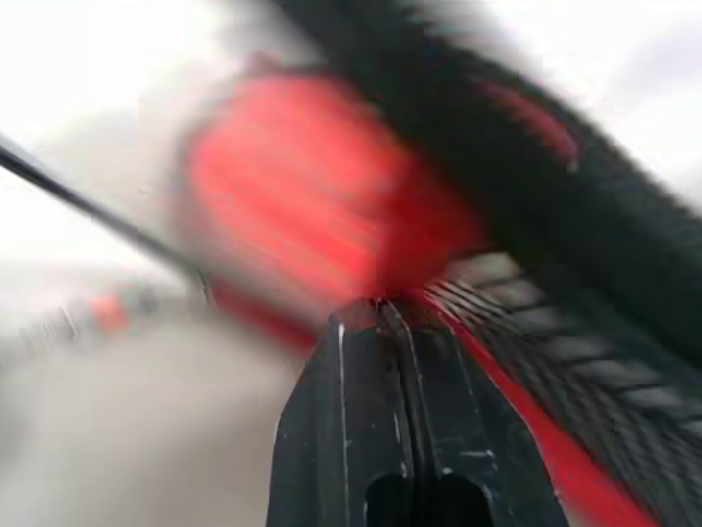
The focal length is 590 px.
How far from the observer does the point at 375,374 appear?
0.071 m

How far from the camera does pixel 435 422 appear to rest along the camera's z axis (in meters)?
0.066

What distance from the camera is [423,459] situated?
62 millimetres

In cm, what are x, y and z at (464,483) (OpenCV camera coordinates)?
(1.2, 2.2, 6.0)

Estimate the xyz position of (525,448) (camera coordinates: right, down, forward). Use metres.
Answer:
(0.019, 0.020, 0.064)

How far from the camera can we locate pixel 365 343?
76mm

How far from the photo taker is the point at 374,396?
6.8cm

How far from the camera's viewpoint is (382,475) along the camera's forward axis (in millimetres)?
59

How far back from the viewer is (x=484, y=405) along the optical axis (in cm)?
6.8

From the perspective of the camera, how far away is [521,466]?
0.203 feet

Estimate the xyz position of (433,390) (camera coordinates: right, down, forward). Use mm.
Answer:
(10, 15, 69)

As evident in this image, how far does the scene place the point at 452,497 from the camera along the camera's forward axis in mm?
60
